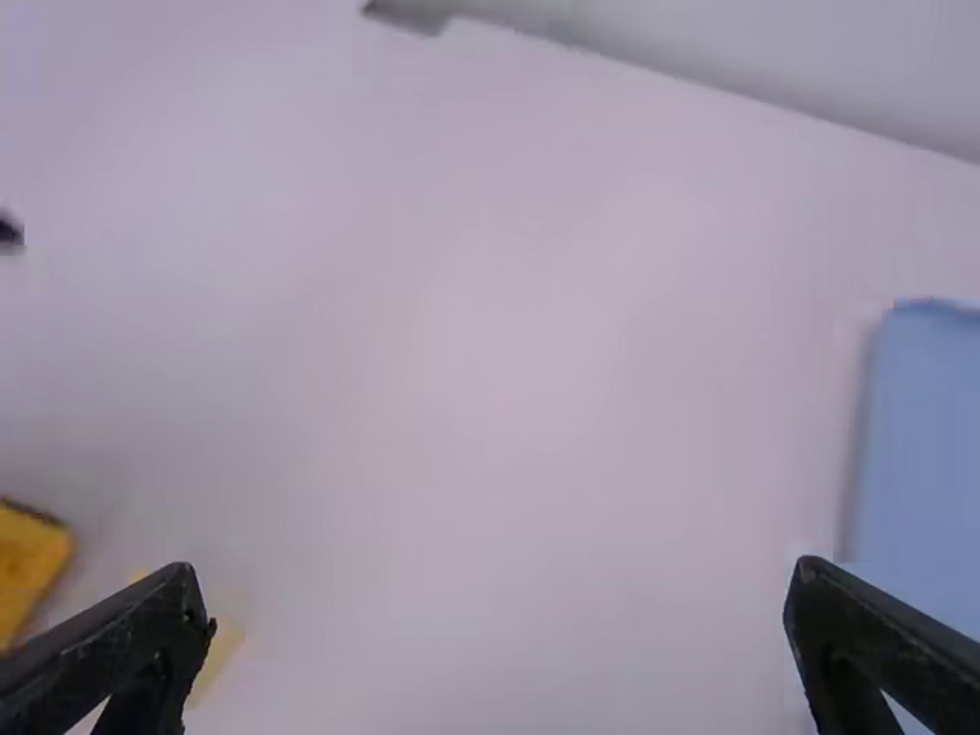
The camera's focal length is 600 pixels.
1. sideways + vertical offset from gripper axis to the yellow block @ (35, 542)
Move 182 millimetres to the left and 90 millimetres down.
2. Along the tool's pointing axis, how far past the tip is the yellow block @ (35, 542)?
Something like 112 millimetres.
